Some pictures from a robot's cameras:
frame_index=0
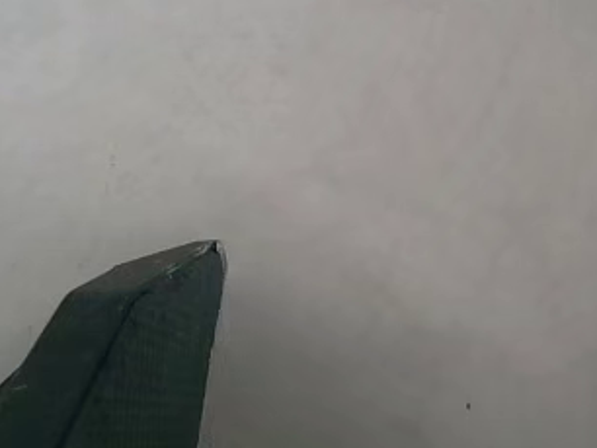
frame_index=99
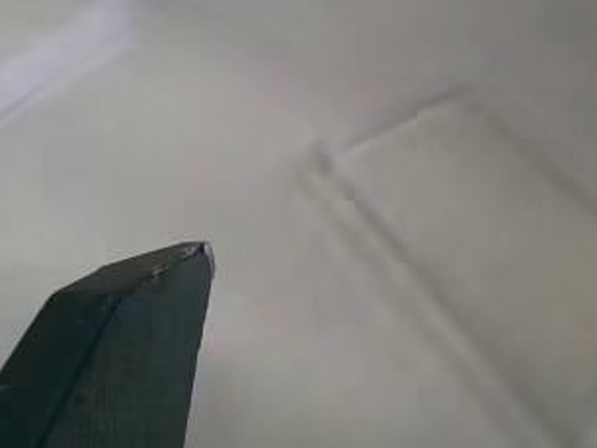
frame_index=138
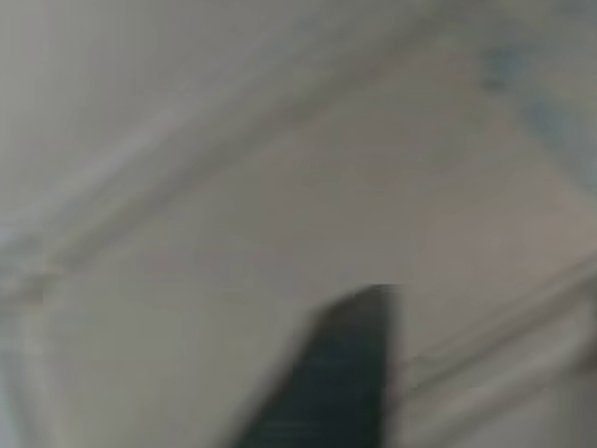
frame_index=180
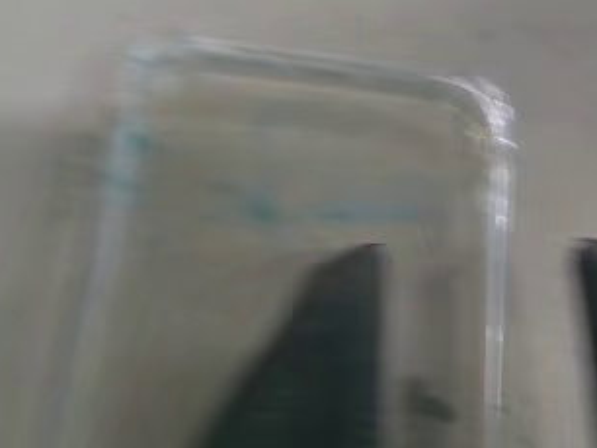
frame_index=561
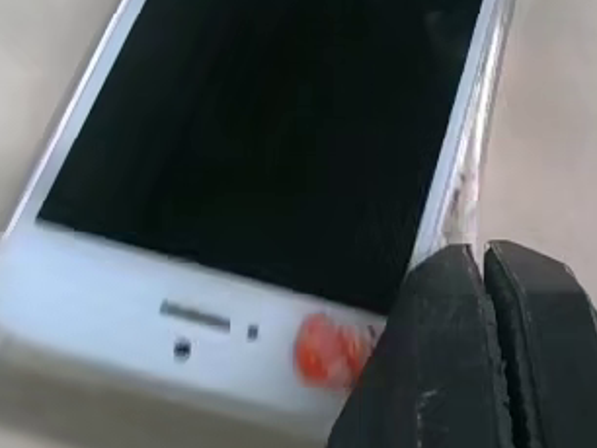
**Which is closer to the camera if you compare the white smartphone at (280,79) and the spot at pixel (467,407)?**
spot at pixel (467,407)

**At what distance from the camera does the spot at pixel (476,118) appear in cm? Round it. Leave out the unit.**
11

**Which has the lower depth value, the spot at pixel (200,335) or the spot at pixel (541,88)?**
spot at pixel (200,335)

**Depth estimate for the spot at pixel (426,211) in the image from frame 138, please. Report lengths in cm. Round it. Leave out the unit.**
11

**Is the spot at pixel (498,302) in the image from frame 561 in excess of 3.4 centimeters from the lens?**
yep

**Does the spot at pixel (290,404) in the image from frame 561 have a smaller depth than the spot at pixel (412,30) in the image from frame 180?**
yep

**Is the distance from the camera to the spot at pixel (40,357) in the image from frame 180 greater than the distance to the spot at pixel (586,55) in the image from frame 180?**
nope

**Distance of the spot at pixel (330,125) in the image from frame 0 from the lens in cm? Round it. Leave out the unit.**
12

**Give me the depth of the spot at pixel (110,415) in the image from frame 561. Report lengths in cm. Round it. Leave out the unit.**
10

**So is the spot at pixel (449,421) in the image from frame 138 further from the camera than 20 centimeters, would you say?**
nope

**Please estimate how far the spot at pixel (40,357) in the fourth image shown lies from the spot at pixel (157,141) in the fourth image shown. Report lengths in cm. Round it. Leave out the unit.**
3

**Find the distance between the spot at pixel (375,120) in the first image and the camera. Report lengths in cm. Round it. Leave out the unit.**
12

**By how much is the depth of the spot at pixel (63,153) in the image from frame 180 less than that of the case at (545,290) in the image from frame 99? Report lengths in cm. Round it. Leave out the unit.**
5

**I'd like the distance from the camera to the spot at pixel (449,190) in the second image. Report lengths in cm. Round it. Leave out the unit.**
19

